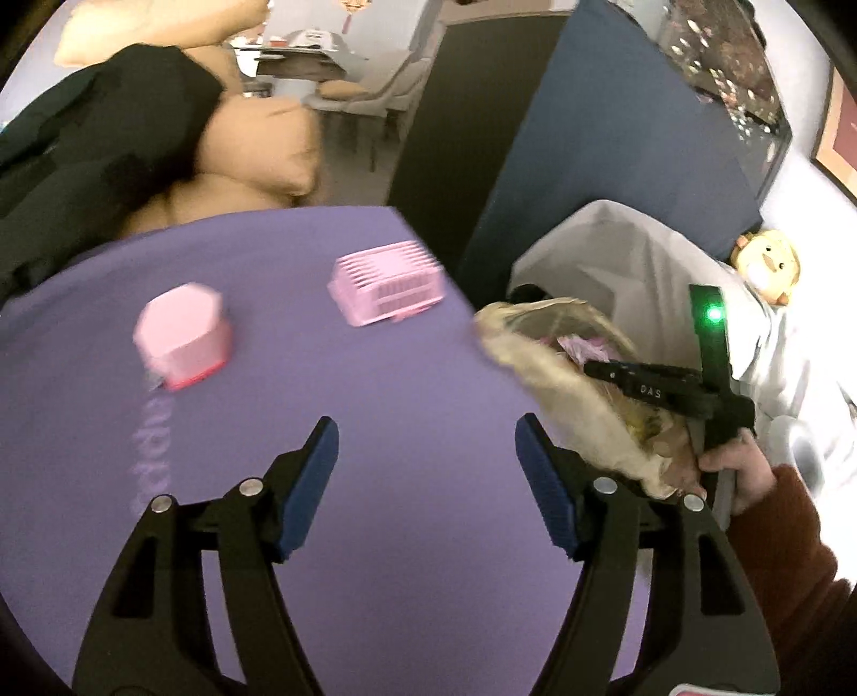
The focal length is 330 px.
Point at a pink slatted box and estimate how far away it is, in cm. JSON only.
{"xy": [389, 289], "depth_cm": 24.4}
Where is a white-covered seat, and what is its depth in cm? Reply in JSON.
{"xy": [643, 252], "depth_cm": 34.0}
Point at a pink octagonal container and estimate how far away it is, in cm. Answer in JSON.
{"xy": [182, 335], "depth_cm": 16.2}
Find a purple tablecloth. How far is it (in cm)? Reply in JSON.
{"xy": [375, 386], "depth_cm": 21.6}
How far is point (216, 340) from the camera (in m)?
0.181
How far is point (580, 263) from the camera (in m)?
0.443
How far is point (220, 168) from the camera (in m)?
0.397
